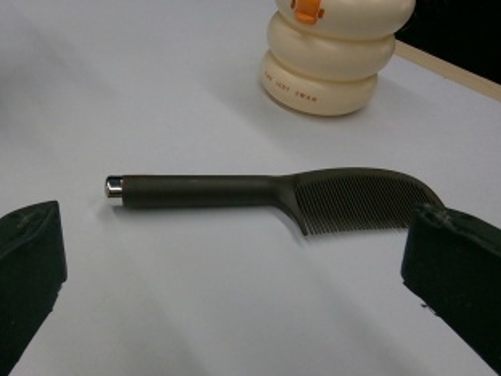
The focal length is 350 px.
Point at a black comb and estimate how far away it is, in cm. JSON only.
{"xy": [344, 198], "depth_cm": 21.8}
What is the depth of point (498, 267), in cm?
6.5
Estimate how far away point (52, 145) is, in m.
0.253
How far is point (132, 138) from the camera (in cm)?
26.4
